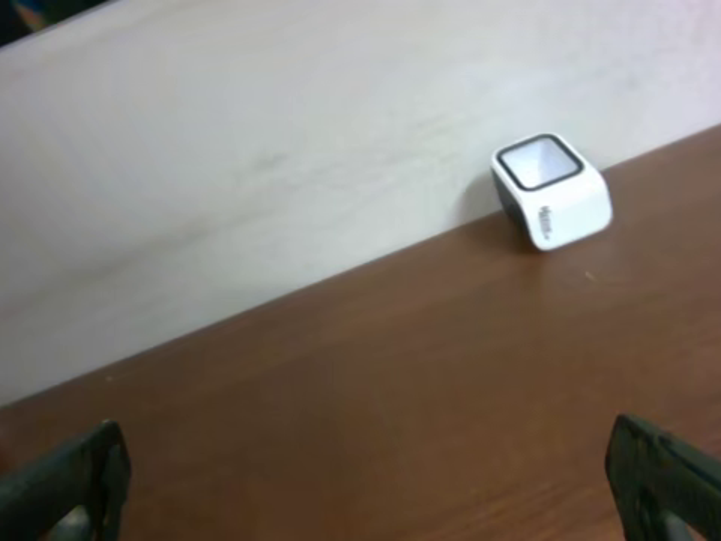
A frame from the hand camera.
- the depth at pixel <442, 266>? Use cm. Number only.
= 57
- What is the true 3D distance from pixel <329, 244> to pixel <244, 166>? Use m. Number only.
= 0.15
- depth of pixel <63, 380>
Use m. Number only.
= 0.71
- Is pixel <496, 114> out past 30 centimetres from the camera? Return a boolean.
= true
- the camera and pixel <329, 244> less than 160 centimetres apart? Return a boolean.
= true
